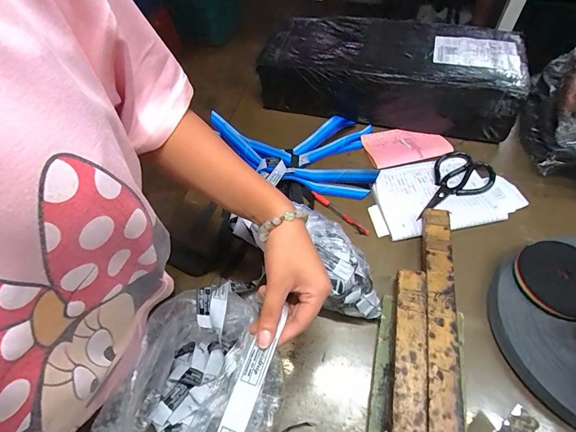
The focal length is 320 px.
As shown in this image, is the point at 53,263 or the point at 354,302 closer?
the point at 53,263

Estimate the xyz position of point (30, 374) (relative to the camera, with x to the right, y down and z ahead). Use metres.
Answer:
(-0.162, 0.100, 0.212)

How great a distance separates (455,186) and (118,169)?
546mm

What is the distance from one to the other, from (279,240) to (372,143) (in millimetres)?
434

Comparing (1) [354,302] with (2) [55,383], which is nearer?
(2) [55,383]

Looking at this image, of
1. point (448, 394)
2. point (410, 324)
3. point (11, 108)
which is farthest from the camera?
point (410, 324)

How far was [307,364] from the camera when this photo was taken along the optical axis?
43.2 cm

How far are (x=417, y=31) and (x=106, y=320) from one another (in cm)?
79.8

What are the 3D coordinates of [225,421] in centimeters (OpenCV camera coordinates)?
(-5.0, 16.5, 26.3)

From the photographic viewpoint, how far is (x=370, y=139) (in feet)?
2.173

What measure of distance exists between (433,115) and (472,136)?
0.095 m

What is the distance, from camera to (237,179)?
334 millimetres

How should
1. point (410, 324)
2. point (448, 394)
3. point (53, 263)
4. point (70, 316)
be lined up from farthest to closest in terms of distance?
1. point (410, 324)
2. point (448, 394)
3. point (70, 316)
4. point (53, 263)

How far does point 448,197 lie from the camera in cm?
54.8

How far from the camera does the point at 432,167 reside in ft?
1.965

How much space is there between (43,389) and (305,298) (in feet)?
0.648

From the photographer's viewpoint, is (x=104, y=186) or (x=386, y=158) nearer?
(x=104, y=186)

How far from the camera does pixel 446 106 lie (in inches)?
23.74

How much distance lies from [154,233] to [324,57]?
56.1cm

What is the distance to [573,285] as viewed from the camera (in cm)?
41.5

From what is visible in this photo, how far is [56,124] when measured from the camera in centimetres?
17.8

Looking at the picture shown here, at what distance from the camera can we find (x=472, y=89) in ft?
1.849

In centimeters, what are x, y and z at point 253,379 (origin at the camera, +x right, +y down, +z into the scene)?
(-2.9, 13.9, 27.7)
